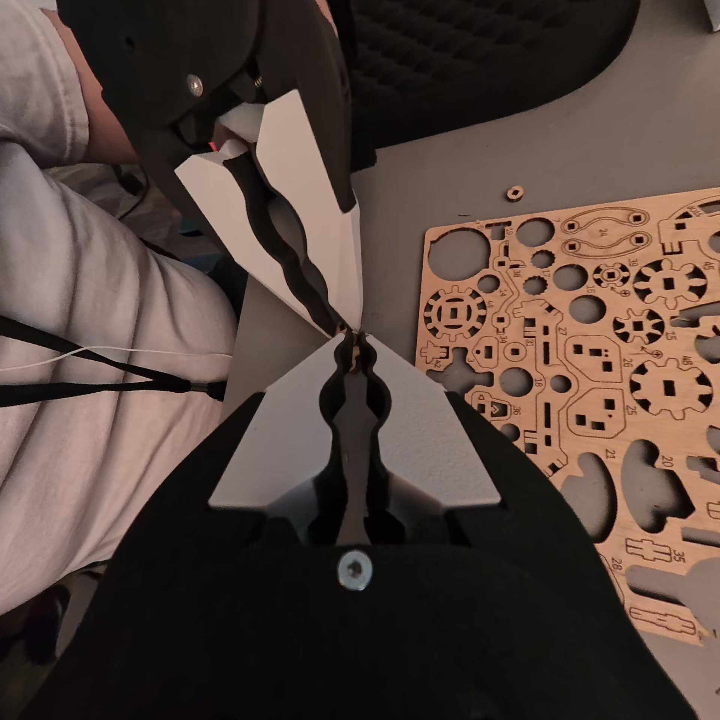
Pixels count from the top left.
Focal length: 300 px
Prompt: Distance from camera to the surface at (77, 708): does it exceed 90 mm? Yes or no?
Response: No.

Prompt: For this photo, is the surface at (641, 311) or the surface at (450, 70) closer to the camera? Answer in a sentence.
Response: The surface at (641, 311) is the nearer one.

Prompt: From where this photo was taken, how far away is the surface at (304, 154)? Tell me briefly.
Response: Roughly 110 mm.

